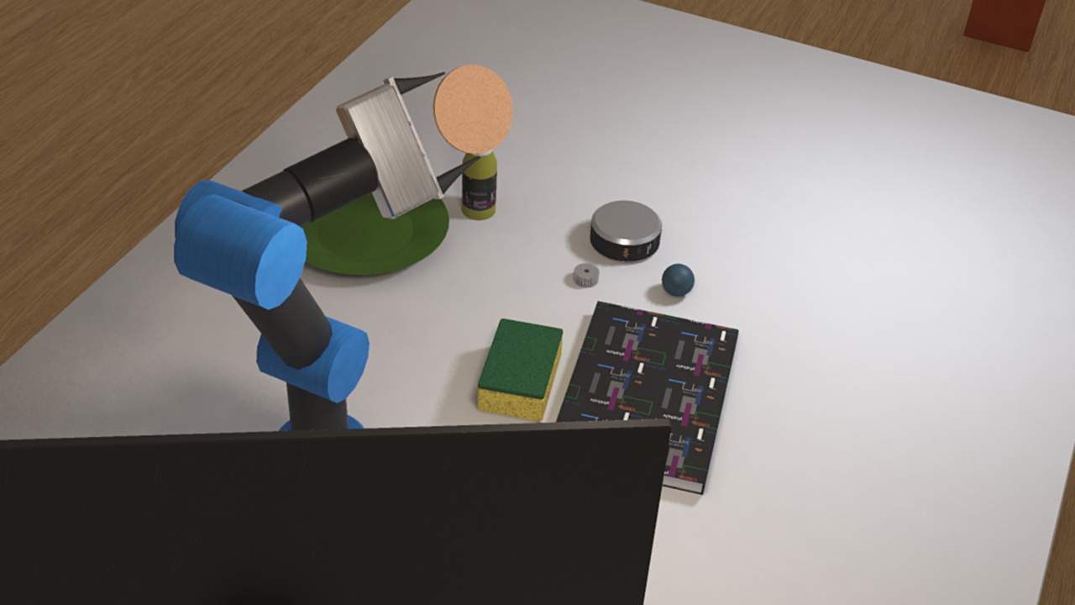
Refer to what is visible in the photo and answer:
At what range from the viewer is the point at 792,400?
149.5cm

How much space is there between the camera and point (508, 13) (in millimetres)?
2089

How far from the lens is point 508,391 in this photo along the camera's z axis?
56.41 inches

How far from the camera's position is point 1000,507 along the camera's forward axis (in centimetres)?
139.4

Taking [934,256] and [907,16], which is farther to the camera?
[907,16]

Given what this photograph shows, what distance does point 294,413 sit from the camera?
4.329 ft

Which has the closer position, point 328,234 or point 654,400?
point 654,400

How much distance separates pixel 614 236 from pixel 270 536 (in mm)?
840

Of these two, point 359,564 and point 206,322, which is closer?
point 359,564

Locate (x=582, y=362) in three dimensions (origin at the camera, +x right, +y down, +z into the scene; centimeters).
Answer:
(4.9, 6.5, 150.0)

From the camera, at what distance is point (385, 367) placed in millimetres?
1504

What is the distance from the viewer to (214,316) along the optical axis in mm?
1553

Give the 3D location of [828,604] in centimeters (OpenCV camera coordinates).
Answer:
(27.1, 28.1, 129.4)

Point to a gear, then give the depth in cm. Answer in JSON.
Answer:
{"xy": [586, 275], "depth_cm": 161.6}

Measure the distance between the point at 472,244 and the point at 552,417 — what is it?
0.300 metres

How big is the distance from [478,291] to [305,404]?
1.166 ft

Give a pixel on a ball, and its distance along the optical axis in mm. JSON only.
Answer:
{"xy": [678, 280], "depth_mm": 1589}

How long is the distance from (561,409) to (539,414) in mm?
23

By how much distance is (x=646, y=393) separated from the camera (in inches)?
57.81
